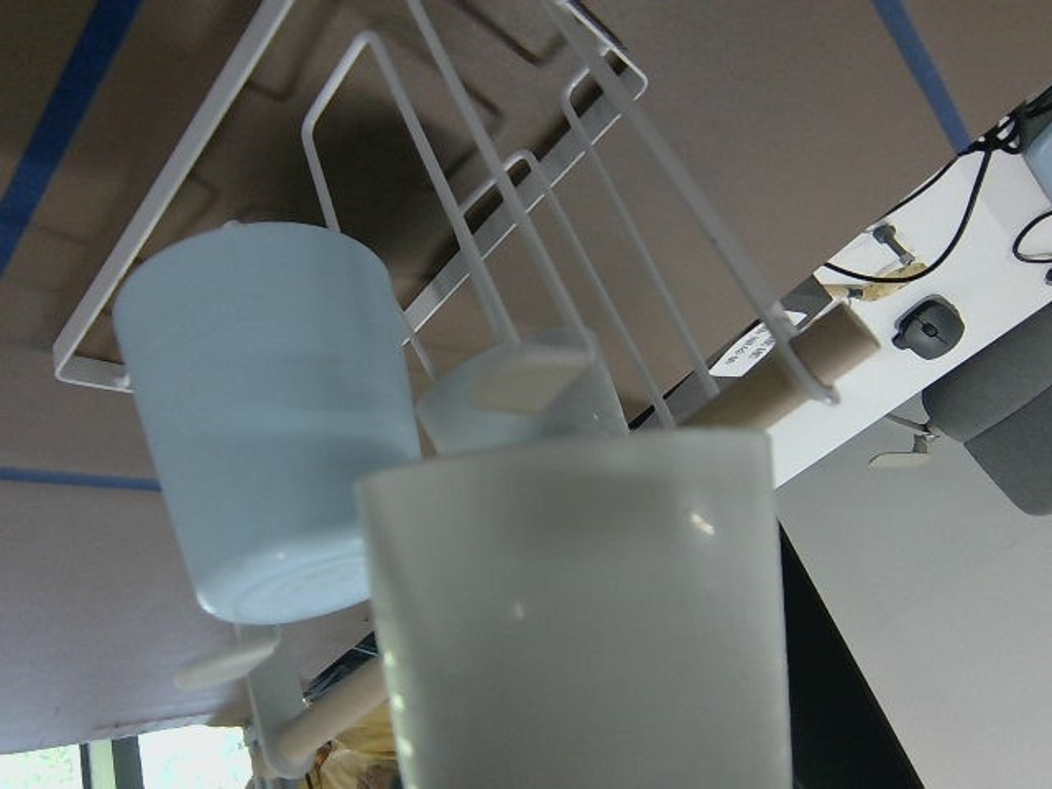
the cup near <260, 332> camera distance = 17.8 centimetres.
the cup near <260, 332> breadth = 6.4 centimetres.
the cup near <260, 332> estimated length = 9.9 centimetres.
